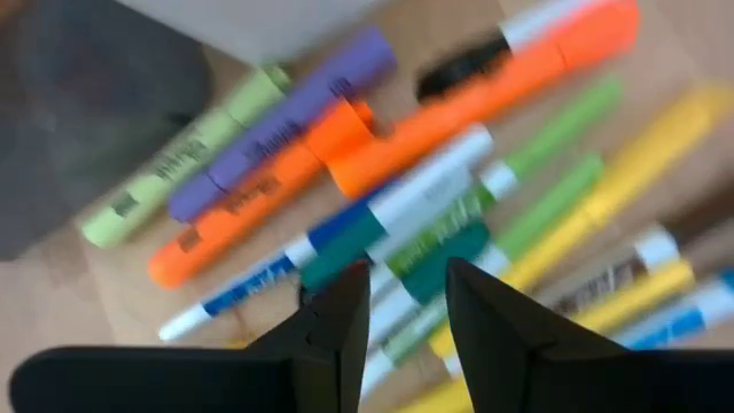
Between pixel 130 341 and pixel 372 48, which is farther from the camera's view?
pixel 130 341

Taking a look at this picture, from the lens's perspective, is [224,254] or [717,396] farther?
[224,254]

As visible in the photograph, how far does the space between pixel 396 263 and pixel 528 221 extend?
51 millimetres

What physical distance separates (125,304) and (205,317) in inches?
2.40

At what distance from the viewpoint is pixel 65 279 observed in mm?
203

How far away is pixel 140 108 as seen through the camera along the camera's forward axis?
0.193m

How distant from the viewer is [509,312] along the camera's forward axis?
0.232 feet

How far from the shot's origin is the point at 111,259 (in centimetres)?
19.5

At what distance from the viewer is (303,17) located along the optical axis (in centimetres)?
14.3

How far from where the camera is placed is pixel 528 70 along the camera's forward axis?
0.430 feet

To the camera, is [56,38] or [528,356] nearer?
[528,356]

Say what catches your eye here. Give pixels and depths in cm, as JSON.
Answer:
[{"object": "dark green marker", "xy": [431, 255], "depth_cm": 14.2}]

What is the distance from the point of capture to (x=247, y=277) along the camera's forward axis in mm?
159

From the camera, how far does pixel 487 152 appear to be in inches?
5.84

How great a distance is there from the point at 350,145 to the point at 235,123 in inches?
2.19

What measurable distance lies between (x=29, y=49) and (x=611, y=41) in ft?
0.983

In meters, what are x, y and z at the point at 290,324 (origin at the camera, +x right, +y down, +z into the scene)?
(-0.014, 0.021, 0.066)

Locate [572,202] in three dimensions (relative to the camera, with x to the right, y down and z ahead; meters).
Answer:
(0.074, -0.002, 0.134)
